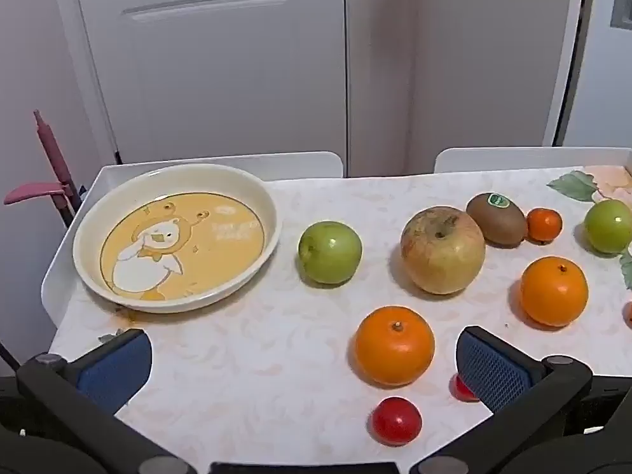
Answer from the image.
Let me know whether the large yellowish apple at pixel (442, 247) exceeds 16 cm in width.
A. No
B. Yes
A
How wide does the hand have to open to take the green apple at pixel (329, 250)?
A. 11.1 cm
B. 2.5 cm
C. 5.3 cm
C
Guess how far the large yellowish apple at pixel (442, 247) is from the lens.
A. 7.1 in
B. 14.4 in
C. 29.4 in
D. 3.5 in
B
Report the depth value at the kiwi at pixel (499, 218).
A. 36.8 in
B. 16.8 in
B
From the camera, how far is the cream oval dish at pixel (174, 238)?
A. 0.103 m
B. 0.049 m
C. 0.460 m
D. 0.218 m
C
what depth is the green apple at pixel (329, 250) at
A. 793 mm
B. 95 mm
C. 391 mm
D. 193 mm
C
